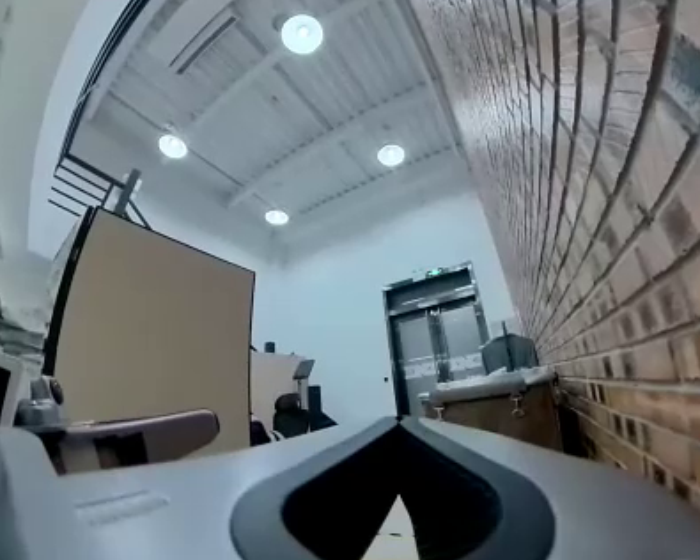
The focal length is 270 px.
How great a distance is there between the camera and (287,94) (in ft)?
13.552

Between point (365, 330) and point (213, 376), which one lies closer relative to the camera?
point (213, 376)

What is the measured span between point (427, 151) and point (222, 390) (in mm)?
5690

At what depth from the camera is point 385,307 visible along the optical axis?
16.713 feet

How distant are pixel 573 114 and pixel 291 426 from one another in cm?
238.4

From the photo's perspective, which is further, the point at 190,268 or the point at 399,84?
the point at 399,84

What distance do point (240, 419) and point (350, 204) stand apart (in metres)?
5.662

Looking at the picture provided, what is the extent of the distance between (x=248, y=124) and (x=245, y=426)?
5022 millimetres

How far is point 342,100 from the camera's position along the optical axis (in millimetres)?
4312

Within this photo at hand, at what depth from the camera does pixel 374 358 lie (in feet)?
16.073

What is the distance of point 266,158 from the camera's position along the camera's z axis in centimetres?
529.1

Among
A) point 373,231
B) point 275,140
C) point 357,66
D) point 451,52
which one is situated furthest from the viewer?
point 373,231

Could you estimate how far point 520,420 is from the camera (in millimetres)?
567

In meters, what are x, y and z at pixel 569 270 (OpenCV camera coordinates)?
(0.519, -0.027, 0.504)

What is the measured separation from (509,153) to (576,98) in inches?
24.74

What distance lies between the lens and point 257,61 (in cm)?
355.0

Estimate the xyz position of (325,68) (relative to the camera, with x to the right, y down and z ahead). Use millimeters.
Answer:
(-538, -3392, 3759)

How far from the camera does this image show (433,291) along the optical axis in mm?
4745

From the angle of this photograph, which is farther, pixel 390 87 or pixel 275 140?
pixel 275 140

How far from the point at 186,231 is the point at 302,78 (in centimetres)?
346.9

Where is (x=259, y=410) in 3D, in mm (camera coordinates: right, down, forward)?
(-1227, 1674, 3319)

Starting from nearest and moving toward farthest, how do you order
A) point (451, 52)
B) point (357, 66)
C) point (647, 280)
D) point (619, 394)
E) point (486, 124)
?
point (647, 280) → point (619, 394) → point (486, 124) → point (451, 52) → point (357, 66)

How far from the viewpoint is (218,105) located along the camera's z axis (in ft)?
13.012
